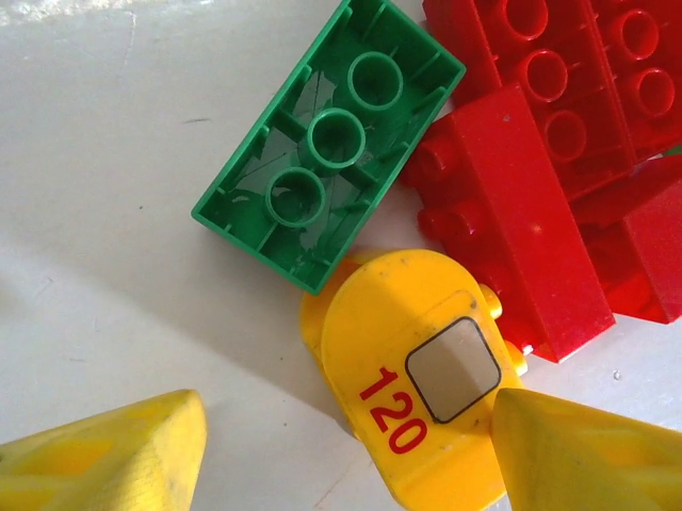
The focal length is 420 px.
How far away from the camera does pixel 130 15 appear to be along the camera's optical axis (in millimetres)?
101

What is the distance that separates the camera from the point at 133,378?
0.105 metres

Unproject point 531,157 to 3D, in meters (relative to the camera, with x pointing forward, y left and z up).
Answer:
(0.093, -0.042, 0.022)

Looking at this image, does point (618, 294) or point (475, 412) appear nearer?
point (475, 412)

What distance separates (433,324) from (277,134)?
0.062m

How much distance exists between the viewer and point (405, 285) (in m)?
0.085

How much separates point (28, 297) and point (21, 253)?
0.010m

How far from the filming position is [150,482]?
2.77 inches

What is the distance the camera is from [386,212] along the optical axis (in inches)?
4.64

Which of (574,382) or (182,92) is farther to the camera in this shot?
(574,382)

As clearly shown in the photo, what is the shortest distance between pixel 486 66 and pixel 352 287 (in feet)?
0.207

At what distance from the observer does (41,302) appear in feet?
0.324

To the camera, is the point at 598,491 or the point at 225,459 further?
the point at 225,459

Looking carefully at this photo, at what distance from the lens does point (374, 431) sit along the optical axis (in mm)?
84

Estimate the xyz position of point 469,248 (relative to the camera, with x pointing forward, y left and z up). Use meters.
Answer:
(0.104, -0.032, 0.002)

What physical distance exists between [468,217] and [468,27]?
0.047m

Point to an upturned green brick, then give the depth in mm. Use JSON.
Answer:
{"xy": [330, 138], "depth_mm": 104}

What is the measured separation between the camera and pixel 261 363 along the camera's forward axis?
112mm
